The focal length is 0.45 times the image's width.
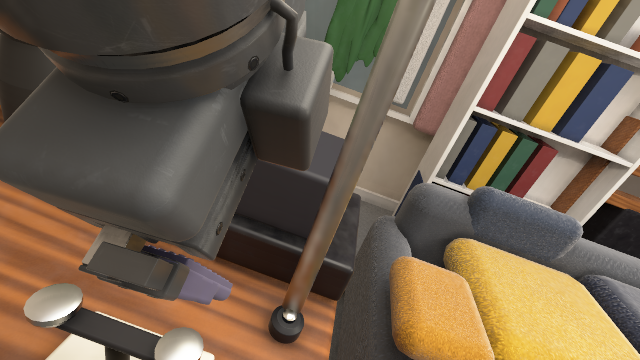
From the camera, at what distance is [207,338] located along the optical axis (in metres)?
0.390

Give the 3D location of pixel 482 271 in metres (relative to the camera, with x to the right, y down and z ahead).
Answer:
(0.604, 0.340, 1.117)

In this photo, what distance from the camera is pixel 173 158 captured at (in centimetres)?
6.8

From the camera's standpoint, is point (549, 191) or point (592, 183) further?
point (549, 191)

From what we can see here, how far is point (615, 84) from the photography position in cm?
161.6

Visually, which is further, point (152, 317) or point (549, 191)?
point (549, 191)

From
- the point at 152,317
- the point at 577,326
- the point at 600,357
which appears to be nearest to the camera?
the point at 152,317

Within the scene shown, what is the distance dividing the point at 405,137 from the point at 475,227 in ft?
4.305

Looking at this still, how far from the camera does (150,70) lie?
6.5 cm

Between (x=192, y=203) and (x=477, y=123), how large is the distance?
211.2 cm

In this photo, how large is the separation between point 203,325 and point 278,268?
0.132m

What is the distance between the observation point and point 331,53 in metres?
0.096

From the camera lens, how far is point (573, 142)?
1.742 m

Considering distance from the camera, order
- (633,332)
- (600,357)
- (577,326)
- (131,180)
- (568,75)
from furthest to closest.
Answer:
1. (568,75)
2. (633,332)
3. (577,326)
4. (600,357)
5. (131,180)

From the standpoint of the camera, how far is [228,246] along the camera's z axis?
48.3cm

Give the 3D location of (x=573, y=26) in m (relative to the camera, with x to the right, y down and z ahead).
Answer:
(1.363, -0.825, 1.615)

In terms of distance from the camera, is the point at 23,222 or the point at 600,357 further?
the point at 600,357

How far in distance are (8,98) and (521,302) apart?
4.870 feet

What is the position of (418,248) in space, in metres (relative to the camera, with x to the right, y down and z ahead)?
(0.469, 0.326, 1.432)

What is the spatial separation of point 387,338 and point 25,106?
1.048 meters

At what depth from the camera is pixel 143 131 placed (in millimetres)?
70

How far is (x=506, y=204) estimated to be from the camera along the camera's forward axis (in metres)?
1.276

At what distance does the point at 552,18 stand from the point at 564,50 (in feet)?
0.585
